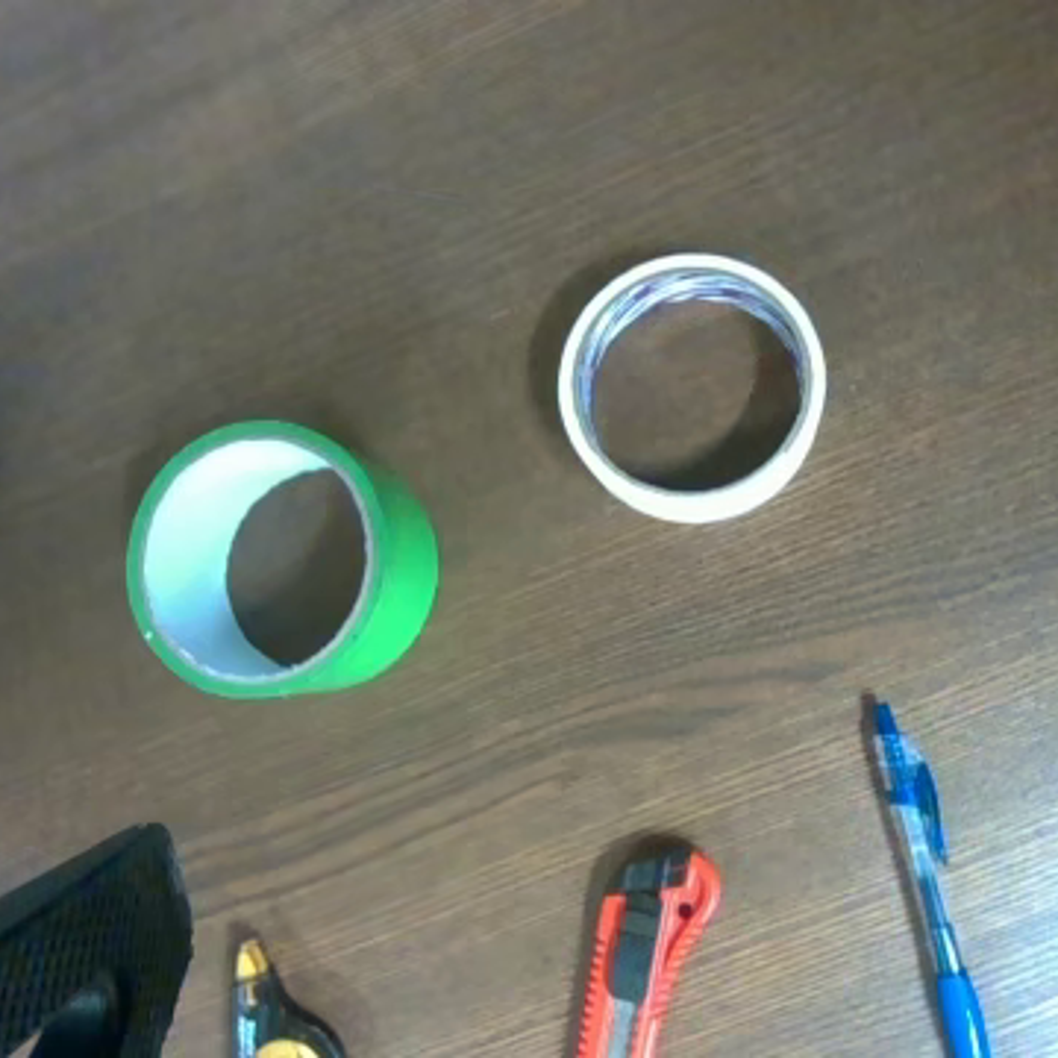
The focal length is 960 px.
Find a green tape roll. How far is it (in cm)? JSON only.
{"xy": [248, 456], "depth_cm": 32.4}
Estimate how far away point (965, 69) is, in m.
0.356
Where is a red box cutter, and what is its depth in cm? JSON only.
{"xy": [665, 897], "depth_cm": 31.6}
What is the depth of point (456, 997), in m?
0.329
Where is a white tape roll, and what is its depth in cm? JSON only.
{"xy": [692, 277], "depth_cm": 33.6}
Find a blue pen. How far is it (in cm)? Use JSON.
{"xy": [900, 762], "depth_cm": 31.7}
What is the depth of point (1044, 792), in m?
0.317
